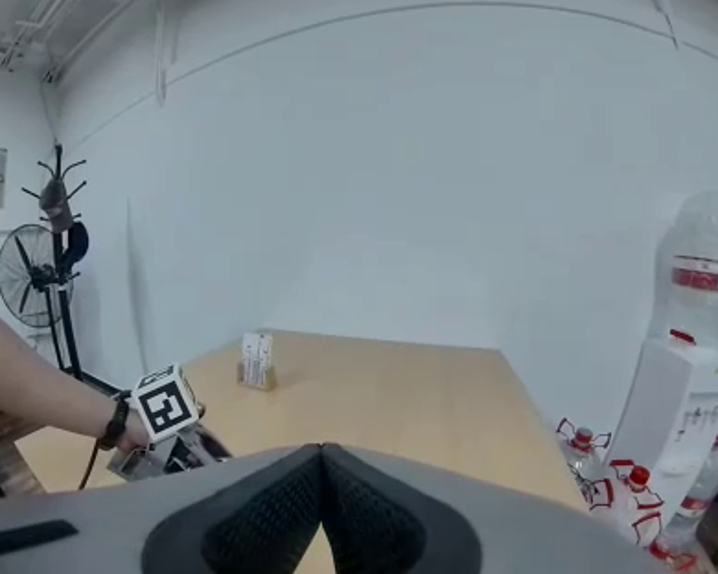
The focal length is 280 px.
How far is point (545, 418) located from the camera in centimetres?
96.8

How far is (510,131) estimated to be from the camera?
895 mm

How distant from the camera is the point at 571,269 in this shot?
0.90 meters

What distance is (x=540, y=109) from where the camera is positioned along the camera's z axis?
0.85 meters

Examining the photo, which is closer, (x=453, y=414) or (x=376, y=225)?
(x=453, y=414)

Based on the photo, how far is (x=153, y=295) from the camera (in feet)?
4.60

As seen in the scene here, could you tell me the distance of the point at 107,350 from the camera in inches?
64.60

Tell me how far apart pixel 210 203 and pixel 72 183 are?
1758mm

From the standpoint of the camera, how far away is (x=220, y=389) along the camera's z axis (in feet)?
2.08

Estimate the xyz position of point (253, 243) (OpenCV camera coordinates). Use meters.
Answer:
(-0.471, -0.200, 1.187)

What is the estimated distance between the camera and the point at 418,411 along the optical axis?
58.7cm

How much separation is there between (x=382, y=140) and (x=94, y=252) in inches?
84.00

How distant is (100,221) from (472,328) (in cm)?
239.7

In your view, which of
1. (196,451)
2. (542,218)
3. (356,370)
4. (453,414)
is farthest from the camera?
(542,218)

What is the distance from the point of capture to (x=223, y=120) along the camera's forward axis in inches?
45.44

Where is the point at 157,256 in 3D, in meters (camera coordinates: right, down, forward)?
(-1.151, -0.193, 1.356)

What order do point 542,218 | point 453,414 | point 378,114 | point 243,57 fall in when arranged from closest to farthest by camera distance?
point 453,414 < point 542,218 < point 378,114 < point 243,57

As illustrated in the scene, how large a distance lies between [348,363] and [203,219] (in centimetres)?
102.1

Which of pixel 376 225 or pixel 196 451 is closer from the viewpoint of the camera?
pixel 196 451

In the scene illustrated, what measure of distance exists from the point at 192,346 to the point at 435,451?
1412 mm

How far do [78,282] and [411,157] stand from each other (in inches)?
104.71

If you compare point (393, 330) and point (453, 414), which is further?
point (393, 330)

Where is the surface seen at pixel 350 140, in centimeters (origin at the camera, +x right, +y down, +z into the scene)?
(-2.2, -57.2, 103.2)
